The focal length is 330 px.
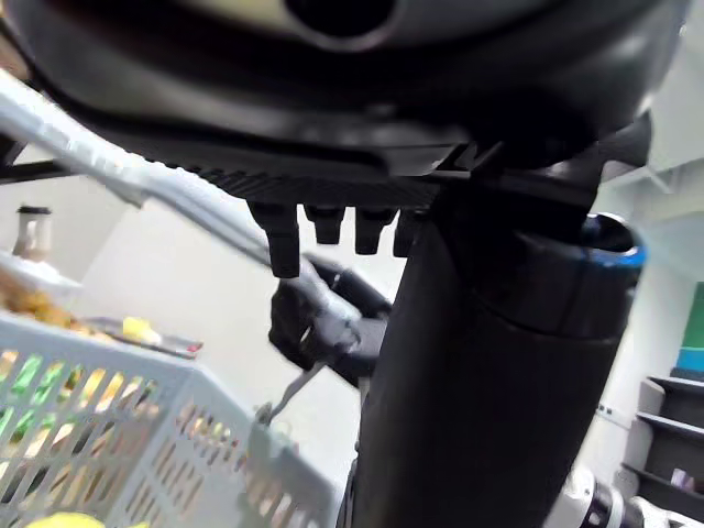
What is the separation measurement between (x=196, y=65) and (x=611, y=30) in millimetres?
50

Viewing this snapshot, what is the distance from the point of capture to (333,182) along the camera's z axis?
0.226ft

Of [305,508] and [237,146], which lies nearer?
[237,146]

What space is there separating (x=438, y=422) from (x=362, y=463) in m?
0.03

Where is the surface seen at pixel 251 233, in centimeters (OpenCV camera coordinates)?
(-8.2, -3.4, 23.4)

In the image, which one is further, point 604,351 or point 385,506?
point 385,506

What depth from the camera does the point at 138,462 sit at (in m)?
0.31

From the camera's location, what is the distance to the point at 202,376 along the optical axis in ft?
1.05

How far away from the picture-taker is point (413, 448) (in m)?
0.06

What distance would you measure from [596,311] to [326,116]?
50 millimetres

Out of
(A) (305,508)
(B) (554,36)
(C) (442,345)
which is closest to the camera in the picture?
(B) (554,36)

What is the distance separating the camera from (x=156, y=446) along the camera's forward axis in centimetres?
31.9

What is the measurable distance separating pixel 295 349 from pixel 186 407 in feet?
0.51

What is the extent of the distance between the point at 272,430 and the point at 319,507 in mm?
70

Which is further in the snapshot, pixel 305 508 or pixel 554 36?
pixel 305 508

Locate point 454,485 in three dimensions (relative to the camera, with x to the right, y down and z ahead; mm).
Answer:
(17, 39, 62)

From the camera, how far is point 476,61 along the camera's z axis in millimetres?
39

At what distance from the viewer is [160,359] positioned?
0.30 metres

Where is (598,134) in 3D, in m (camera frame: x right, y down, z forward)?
(0.034, -0.021, 0.046)

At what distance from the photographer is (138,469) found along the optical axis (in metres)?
0.31

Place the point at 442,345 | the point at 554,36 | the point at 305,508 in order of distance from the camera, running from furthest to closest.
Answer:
the point at 305,508, the point at 442,345, the point at 554,36

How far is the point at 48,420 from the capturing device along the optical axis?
242 mm

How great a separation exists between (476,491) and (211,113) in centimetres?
7.8
